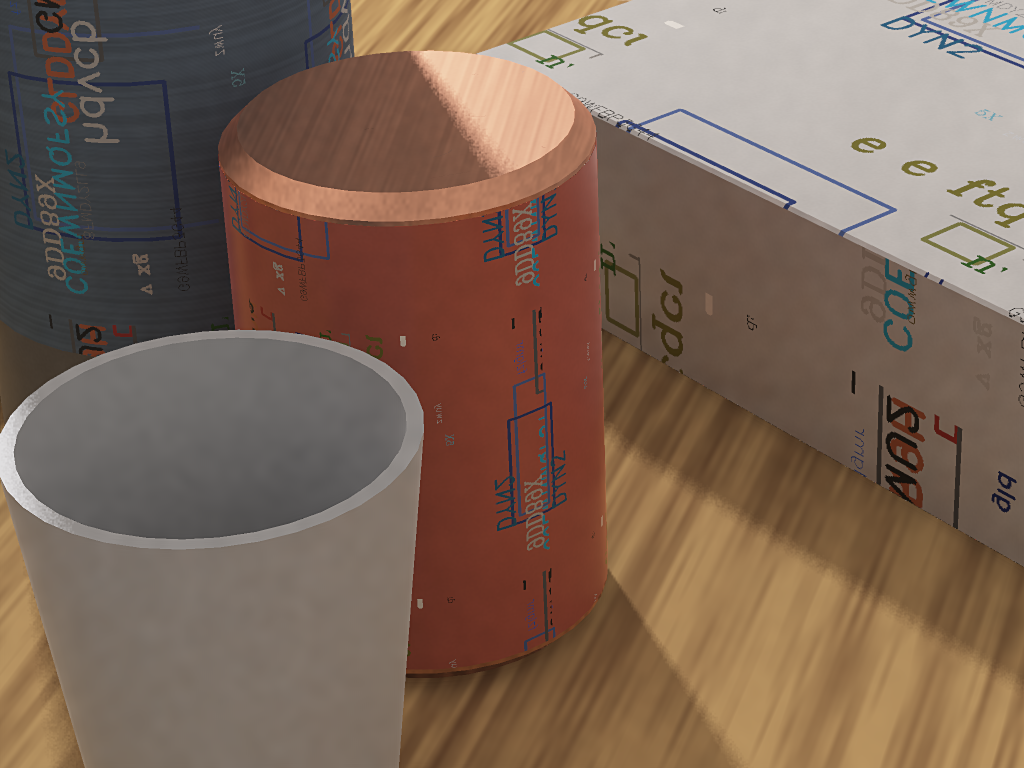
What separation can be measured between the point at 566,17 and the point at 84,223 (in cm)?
30.5

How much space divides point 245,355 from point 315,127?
0.06 m

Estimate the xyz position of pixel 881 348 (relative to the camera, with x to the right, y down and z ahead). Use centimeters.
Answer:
(8.0, -0.8, 63.0)

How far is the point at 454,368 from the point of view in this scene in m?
0.55

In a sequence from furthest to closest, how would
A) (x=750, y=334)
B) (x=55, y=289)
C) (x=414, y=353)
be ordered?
(x=750, y=334)
(x=55, y=289)
(x=414, y=353)

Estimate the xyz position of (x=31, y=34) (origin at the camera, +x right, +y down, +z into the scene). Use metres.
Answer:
(-0.099, -0.072, 0.596)

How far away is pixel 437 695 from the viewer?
586mm

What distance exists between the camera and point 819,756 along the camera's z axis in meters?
0.56

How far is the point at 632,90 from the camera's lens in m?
0.70

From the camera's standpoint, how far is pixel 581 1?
0.90m

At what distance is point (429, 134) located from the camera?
55.8 cm

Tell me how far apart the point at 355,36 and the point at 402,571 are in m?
0.41

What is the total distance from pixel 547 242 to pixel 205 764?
0.12m

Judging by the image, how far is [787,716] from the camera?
575mm

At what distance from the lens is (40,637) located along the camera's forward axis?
1.998 ft

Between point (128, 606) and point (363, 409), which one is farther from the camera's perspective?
point (363, 409)

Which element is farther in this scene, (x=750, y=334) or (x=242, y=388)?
(x=750, y=334)
